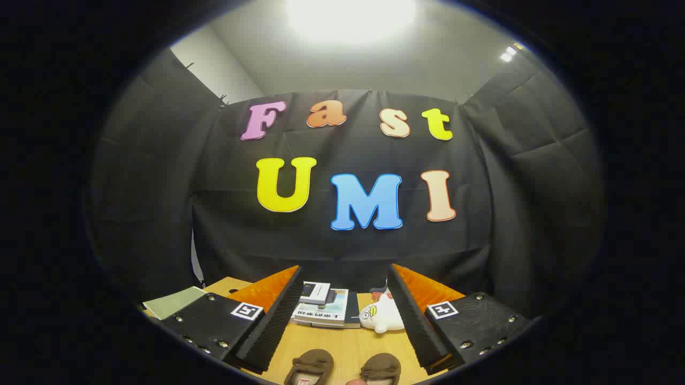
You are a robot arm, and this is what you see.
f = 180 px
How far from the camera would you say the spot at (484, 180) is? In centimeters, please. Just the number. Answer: 77.3
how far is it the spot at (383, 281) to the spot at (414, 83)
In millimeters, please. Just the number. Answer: 2207
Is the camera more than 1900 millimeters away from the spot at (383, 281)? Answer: No.
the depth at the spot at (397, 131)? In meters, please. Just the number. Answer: 0.880
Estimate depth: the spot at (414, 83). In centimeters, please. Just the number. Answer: 148.8
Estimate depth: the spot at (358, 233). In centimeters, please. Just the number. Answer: 82.4
